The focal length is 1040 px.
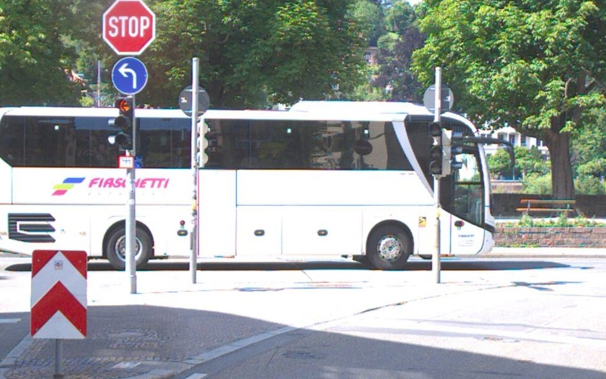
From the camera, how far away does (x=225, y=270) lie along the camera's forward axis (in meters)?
24.4

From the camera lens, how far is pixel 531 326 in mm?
14647

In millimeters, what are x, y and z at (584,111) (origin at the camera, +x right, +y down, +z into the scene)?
(12194, -3209, 45177)

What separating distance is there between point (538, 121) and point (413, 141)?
59.4 ft

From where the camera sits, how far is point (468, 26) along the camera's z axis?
133 ft

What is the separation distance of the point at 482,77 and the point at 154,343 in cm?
3024

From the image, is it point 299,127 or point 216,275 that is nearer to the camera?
point 216,275

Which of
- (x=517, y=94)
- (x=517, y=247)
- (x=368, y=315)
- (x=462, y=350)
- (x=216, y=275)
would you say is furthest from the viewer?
(x=517, y=94)

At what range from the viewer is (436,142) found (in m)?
20.8

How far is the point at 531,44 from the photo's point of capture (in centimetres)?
4063

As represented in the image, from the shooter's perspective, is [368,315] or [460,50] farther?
[460,50]

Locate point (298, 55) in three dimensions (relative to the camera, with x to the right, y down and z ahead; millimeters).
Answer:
(-151, -4303, 35552)

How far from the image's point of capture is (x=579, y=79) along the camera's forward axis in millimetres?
42268

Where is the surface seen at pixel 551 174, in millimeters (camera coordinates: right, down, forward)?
(10104, -574, 42435)

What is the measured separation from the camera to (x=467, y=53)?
4265 centimetres

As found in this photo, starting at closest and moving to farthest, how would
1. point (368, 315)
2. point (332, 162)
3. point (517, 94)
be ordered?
point (368, 315) → point (332, 162) → point (517, 94)

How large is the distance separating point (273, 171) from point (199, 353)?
1308 cm

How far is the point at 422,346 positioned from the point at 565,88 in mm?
27723

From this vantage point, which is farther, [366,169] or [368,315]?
[366,169]

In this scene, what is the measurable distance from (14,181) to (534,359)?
14.8 metres

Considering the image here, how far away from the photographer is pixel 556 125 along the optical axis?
4226 cm

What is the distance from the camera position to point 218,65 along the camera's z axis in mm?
39469

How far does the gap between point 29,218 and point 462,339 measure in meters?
13.1
